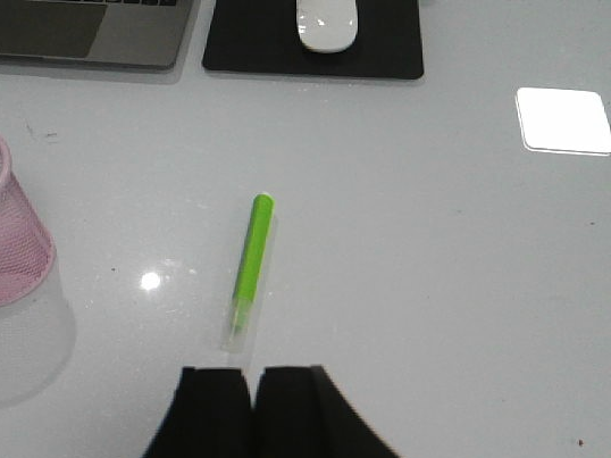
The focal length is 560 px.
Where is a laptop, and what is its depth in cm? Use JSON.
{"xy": [123, 33], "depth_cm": 55.8}
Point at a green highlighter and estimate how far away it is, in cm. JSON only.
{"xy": [259, 227], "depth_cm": 41.8}
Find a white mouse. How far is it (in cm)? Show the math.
Position in the image: (327, 23)
Opposite edges: (298, 26), (357, 26)
Apparent span = 357 − 298 = 59 px
Real span ≈ 5.6 cm
Depth = focal length × real span / apparent span = 560 × 5.6 / 59 = 53.2 cm
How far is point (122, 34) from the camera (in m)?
0.557
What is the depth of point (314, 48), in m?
0.529
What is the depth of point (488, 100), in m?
0.505
